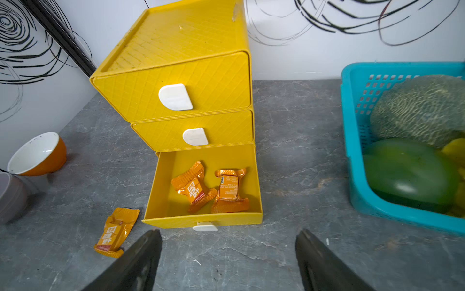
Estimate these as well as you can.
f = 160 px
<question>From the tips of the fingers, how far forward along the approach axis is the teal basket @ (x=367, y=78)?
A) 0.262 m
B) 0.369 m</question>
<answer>A)</answer>
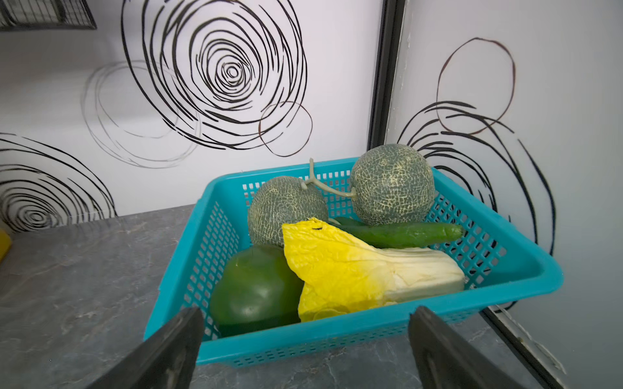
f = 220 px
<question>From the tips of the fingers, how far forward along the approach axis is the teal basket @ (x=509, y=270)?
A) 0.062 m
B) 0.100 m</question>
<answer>B)</answer>
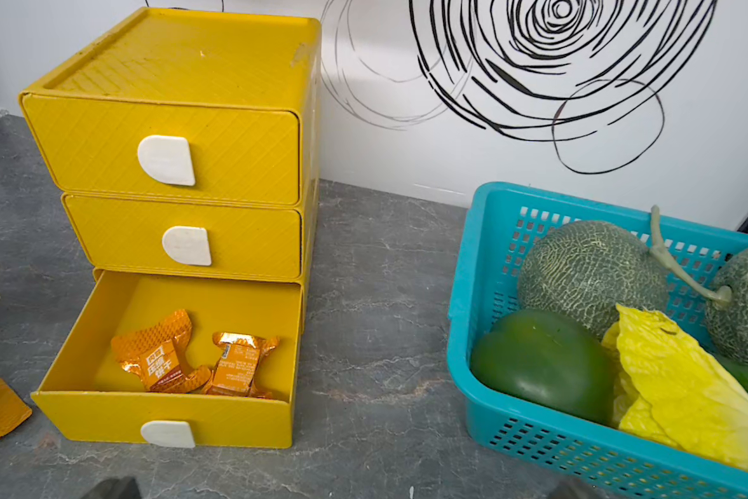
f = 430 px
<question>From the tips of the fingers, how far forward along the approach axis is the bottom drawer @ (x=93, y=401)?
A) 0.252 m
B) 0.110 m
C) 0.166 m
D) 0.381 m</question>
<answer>C)</answer>
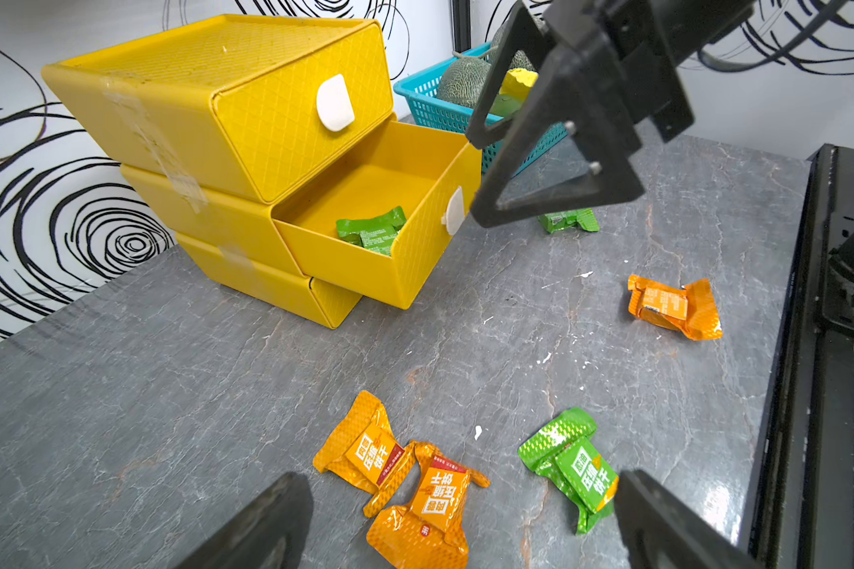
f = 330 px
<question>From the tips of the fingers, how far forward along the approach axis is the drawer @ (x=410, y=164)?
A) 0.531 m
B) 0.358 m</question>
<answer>B)</answer>
